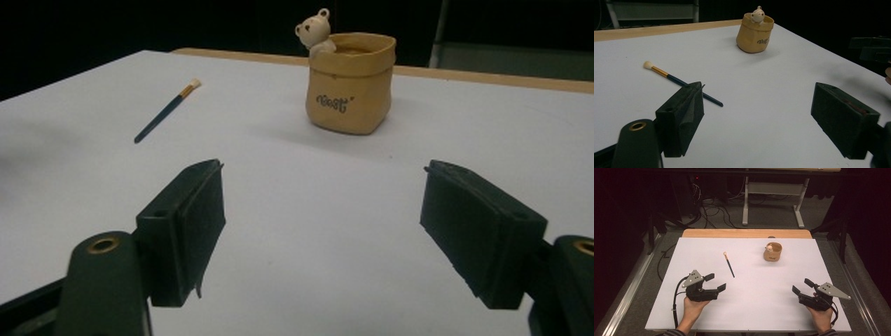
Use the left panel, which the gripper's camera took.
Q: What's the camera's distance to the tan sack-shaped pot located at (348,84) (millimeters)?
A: 262
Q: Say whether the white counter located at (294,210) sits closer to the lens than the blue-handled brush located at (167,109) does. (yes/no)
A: Yes
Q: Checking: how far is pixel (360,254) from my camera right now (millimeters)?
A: 185
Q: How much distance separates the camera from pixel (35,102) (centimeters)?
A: 45.0
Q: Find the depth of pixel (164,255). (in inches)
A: 2.7
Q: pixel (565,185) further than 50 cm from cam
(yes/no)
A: No
